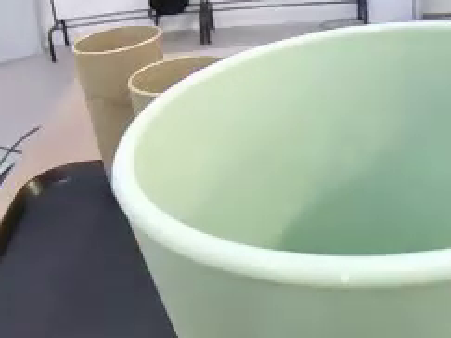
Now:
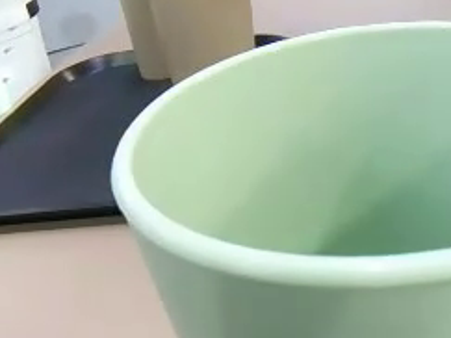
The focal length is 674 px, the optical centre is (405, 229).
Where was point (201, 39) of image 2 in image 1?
hidden
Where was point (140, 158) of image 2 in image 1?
on the gripper
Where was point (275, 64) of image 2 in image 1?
moved
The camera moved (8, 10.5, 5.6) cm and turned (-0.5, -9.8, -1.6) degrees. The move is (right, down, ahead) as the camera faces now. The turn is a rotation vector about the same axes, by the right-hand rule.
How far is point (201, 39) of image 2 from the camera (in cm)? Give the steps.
Same point in image 1: hidden, so can't triangulate
Estimated depth ≈ 46.4 cm
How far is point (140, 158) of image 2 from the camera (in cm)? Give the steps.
Same point in image 1: it moves with the camera, so can't triangulate
Estimated depth ≈ 9.4 cm
